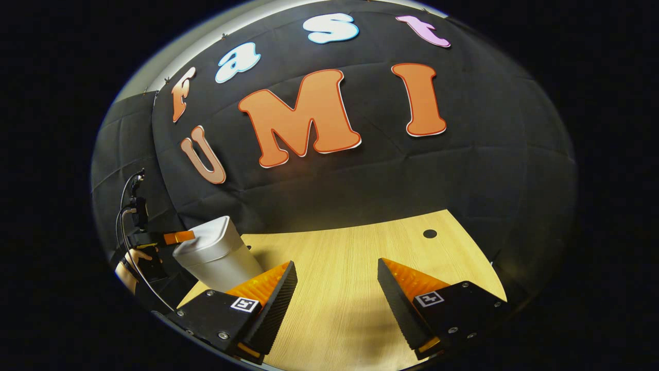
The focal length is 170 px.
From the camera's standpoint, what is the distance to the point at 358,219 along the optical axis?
643 millimetres

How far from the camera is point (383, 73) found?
0.377 meters

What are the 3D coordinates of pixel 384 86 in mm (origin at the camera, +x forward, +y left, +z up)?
(400, -169, 364)

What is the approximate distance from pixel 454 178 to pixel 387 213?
32.6cm

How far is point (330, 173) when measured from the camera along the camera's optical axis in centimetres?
55.6

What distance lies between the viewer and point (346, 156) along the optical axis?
0.522m

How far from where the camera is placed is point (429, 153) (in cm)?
49.0

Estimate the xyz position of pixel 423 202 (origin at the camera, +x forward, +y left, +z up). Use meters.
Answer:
(0.585, -0.370, -0.054)

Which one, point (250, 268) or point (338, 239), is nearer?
point (250, 268)

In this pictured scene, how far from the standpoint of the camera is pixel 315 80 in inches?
15.82

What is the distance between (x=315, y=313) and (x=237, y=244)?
29.9 cm

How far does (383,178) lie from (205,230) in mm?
606

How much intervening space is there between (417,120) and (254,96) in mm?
550

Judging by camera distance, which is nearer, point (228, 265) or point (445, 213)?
point (228, 265)

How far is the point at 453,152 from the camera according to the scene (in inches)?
18.59

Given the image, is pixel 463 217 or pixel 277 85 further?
pixel 463 217

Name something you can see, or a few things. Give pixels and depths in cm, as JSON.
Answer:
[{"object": "black cloth wall", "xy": [360, 175], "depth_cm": 55.2}]

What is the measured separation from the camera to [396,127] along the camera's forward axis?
0.462m
